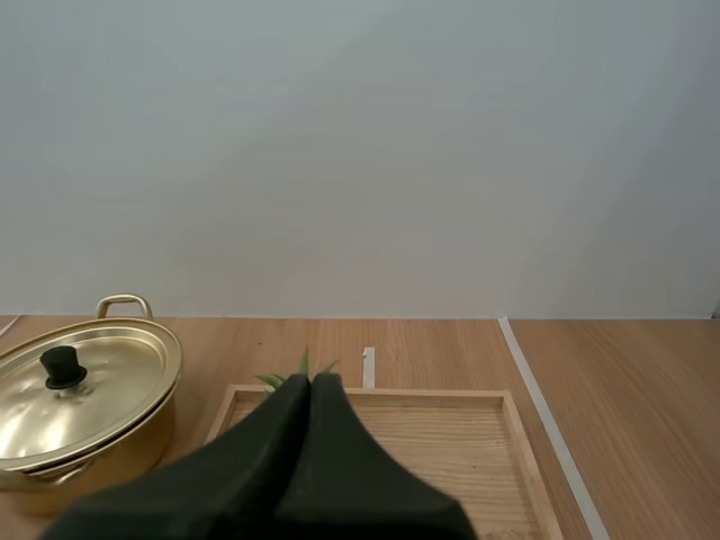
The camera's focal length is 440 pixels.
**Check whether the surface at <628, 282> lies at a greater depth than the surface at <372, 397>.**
yes

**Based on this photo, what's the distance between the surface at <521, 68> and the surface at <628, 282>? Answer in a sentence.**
The surface at <521, 68> and the surface at <628, 282> are 286 millimetres apart.

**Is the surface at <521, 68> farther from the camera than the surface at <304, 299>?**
no

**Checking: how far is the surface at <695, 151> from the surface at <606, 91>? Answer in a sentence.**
The distance of the surface at <695, 151> from the surface at <606, 91> is about 119 millimetres.

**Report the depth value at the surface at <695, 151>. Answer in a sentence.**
From the viewpoint of this photo, the surface at <695, 151> is 442 millimetres away.

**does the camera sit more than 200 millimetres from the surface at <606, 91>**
yes

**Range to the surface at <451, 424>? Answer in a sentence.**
The surface at <451, 424> appears at a camera distance of 384 millimetres.

